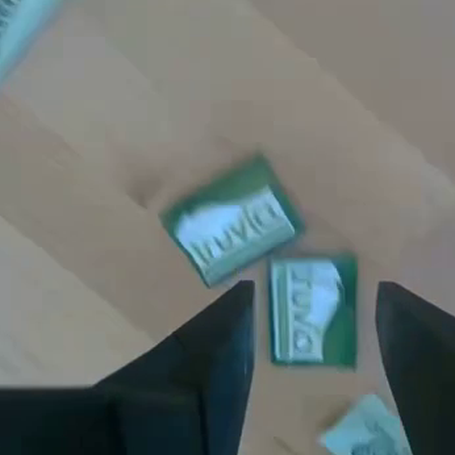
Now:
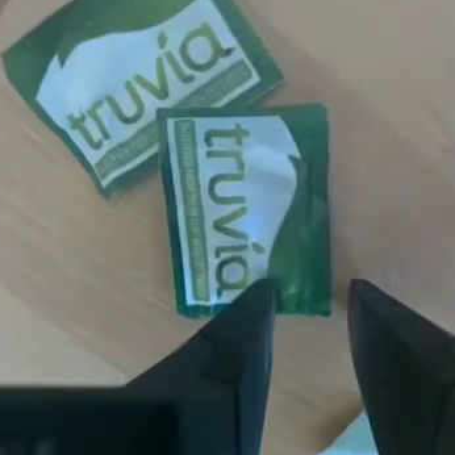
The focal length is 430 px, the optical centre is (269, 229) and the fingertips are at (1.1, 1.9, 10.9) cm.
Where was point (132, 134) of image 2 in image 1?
[226, 256]
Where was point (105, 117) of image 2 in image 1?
[212, 247]
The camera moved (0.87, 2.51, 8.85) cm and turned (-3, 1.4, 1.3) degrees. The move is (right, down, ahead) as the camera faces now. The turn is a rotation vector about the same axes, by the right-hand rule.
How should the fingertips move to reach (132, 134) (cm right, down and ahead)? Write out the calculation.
Match in image 1: (226, 256)
Lens distortion: small
With the camera's turn undone = (226, 256) rotated by (3, -1.4, -1.3) degrees = (216, 235)
Disparity in y = 235 - 134 = 101 px
Pixels from centre = 235 - 229 = 6 px
Depth = (focal length * move down - pixels from centre * move ahead) / disparity = (430 * 2.51 - 6 * 8.85) / 101 = (1079.3 - 53.1) / 101 = 1026.2 / 101 = 10.2 cm
Right of the camera = (x - centre x) * depth / focal length = (132 - 269) * 10.2 / 430 = -3.2 cm
Down from the camera = (y - centre y) * depth / focal length = (134 - 229) * 10.2 / 430 = -2.3 cm
Offset = (right, down, depth) - fingertips = (-3.2, -2.3, 10.2) - (1.1, 1.9, 10.9) = (-4.3, -4.2, -0.7) cm
Between the fingers? no
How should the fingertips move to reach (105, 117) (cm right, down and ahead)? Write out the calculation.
Match in image 1: (212, 247)
Lens distortion: small
With the camera's turn undone = (212, 247) rotated by (3, -1.4, -1.3) degrees = (201, 226)
Disparity in y = 226 - 117 = 109 px
Pixels from centre = 226 - 229 = -3 px
Depth = (focal length * move down - pixels from centre * move ahead) / disparity = (430 * 2.51 - (-3) * 8.85) / 109 = (1079.3 - (-26.55)) / 109 = 1105.85 / 109 = 10.1 cm
Right of the camera = (x - centre x) * depth / focal length = (105 - 269) * 10.1 / 430 = -3.9 cm
Down from the camera = (y - centre y) * depth / focal length = (117 - 229) * 10.1 / 430 = -2.6 cm
Offset = (right, down, depth) - fingertips = (-3.9, -2.6, 10.1) - (1.1, 1.9, 10.9) = (-5.0, -4.5, -0.8) cm
Between the fingers? no
